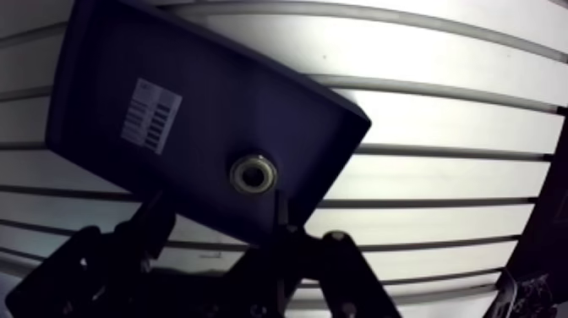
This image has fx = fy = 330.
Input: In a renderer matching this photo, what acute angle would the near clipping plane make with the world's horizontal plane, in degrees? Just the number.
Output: 26
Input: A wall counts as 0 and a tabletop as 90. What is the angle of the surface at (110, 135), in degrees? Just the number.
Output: 88
